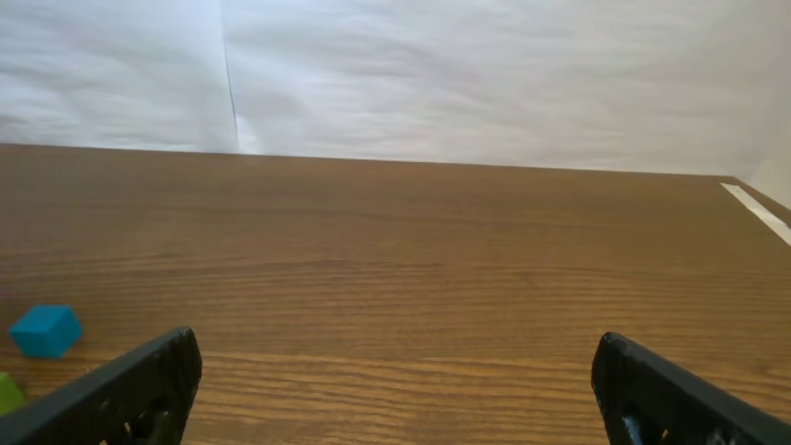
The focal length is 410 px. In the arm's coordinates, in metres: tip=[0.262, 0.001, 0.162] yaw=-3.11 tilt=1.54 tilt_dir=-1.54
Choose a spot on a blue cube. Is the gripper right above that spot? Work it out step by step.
Blue cube: at (46, 330)
Spot straight below the gripper: below the picture
Offset right in the picture ≈ -0.246 m
Offset up in the picture ≈ 0.138 m
Picture right, in the arm's axes = (cos(yaw), sin(yaw)) = (cos(-3.11), sin(-3.11)) = (-1.000, -0.032)
Picture up, in the arm's axes = (-sin(yaw), cos(yaw)) = (0.032, -1.000)
Move = offset right × picture right + offset up × picture up = -0.246 × (-1.000, -0.032) + 0.138 × (0.032, -1.000) = (0.250, -0.130) m
Goal = tip + move = (0.262, 0.001) + (0.250, -0.130) = (0.512, -0.129) m
Length of the move = √(0.250² + (-0.130)²) = 0.282 m
Lined up (within 0.02 m)? 0.282 ≥ 0.02, so no
